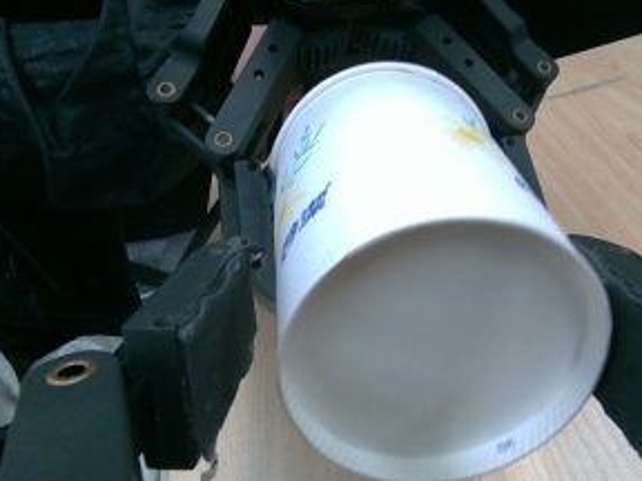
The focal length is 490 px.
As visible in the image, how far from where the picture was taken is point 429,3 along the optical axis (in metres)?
0.15

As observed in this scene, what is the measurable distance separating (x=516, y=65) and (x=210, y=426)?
0.473 feet

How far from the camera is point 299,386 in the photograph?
0.08 metres

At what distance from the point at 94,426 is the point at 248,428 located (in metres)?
0.22

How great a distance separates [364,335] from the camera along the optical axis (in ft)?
0.26

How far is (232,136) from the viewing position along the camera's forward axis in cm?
13.5

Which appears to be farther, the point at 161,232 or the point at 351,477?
the point at 161,232

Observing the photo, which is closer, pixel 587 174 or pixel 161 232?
pixel 587 174

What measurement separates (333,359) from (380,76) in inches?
2.94

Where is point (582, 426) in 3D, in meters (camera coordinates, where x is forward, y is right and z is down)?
(0.209, 0.119, 0.085)

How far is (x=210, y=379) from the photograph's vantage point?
75mm

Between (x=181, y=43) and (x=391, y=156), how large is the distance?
0.296 ft

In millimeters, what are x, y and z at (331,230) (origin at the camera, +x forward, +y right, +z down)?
(80, 2, -2)

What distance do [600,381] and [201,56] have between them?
0.439ft

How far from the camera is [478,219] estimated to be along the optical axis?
0.07 metres

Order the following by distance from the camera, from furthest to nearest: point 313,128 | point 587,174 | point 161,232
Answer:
point 161,232 > point 587,174 > point 313,128

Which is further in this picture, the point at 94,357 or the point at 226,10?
the point at 226,10

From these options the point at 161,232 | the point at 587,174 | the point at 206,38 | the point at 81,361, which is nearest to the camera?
the point at 81,361

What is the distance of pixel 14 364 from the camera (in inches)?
13.92

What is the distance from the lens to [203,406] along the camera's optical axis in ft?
0.24

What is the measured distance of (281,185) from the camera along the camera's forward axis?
113mm

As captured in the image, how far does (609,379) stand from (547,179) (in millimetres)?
301

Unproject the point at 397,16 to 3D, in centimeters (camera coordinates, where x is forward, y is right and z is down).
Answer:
(15.5, 2.5, -7.3)
